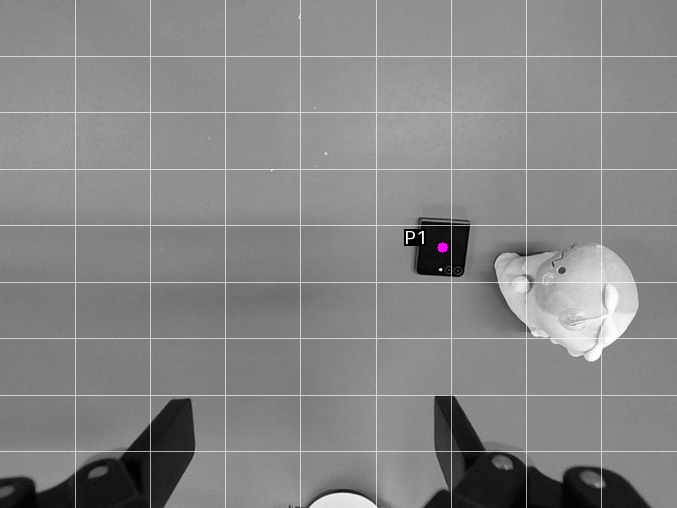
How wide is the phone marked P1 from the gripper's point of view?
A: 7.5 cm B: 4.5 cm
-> A
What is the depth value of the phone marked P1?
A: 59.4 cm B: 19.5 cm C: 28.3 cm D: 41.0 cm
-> A
